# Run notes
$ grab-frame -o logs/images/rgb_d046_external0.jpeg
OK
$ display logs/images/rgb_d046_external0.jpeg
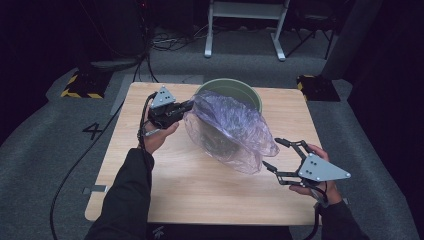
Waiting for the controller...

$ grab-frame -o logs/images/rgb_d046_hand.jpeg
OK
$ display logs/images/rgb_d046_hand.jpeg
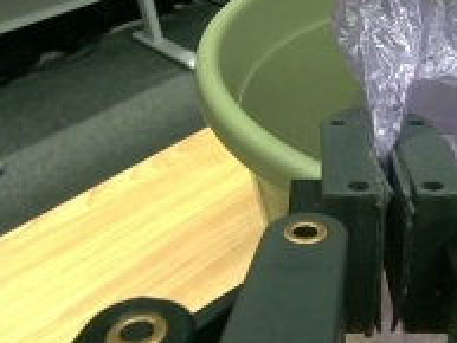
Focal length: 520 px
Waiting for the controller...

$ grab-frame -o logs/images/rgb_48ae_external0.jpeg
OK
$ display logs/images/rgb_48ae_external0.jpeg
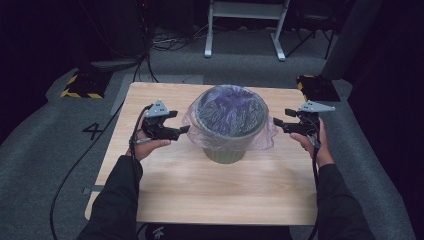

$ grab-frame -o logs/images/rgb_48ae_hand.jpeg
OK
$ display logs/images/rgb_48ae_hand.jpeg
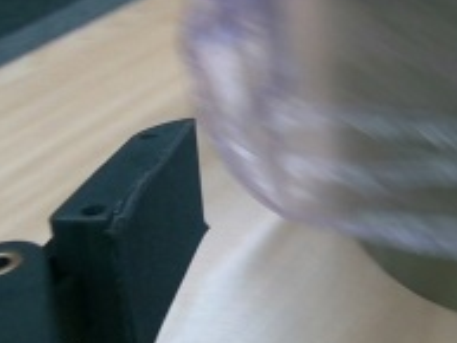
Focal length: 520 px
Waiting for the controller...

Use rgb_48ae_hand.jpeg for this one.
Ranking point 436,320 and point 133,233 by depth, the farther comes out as point 436,320.
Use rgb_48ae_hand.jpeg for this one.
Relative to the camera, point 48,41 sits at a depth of 1614 millimetres.
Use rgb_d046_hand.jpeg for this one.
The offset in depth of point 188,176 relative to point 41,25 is -1635 millimetres.
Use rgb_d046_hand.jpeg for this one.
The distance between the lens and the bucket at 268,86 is 245 millimetres.
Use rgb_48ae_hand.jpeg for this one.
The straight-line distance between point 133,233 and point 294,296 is 180 millimetres.
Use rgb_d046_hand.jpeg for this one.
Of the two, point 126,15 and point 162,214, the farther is point 126,15.
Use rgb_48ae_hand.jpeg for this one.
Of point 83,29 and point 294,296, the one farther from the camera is point 83,29.
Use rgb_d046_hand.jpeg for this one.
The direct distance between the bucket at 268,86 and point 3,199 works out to 1442 millimetres.
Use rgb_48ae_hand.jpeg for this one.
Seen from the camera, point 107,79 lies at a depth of 379 millimetres.
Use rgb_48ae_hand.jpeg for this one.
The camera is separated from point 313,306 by 240 millimetres.
